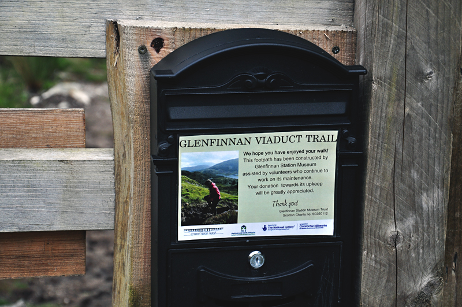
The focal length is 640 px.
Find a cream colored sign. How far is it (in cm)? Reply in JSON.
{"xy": [257, 185], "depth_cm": 86.8}
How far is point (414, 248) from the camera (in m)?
0.929
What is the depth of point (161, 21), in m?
0.903
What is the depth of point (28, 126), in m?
0.914
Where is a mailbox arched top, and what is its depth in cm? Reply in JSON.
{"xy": [245, 45], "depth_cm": 82.8}
